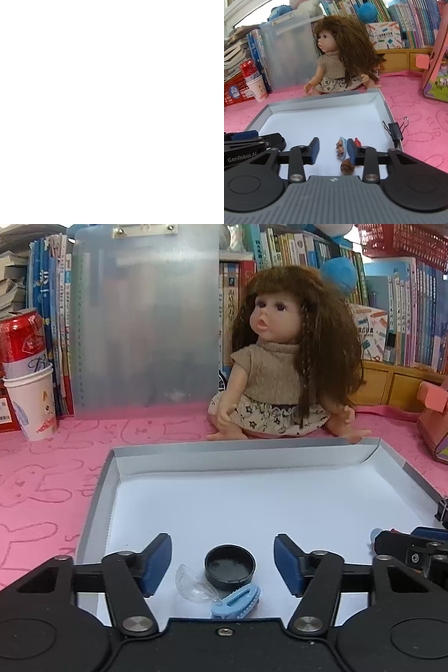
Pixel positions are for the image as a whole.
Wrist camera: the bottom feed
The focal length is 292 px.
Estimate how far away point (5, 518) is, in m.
0.222
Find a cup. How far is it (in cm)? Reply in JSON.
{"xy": [33, 403], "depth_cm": 32.7}
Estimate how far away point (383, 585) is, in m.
0.072
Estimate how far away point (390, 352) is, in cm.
44.2
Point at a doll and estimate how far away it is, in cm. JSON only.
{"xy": [281, 379], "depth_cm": 35.5}
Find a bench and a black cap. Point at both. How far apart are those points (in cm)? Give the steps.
Bench: pixel (5, 489), depth ≈ 26.0 cm
Black cap: pixel (230, 567), depth ≈ 19.1 cm
Difference in the image plane ≈ 25.6 cm
Depth difference = 26.0 - 19.1 = 6.9 cm
Total distance = √(difference in the image plane² + depth difference²) = √(25.6² + 6.9²) = 26.5 cm
